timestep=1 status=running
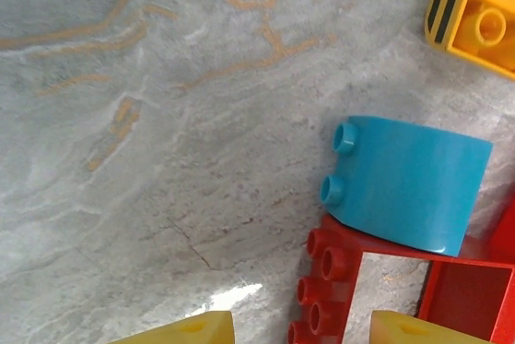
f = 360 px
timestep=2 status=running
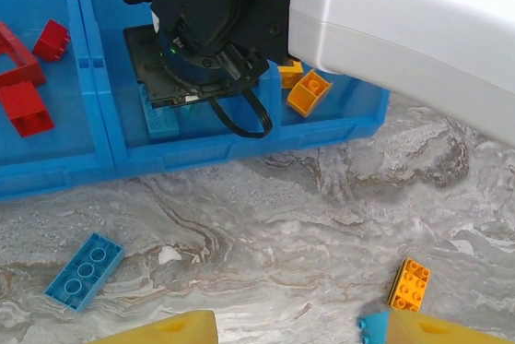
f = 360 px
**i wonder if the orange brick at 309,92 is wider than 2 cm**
yep

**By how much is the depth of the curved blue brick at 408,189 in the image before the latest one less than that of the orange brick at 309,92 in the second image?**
35.0 cm

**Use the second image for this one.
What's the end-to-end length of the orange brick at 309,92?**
roughly 5.4 cm

